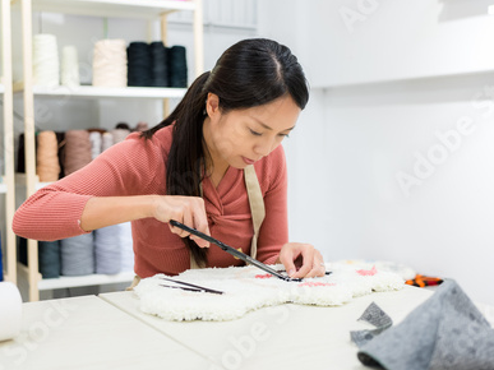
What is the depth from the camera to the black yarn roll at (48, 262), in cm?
239.3
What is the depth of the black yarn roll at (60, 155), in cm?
244.1
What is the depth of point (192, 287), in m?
1.126
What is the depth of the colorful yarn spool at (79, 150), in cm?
242.0
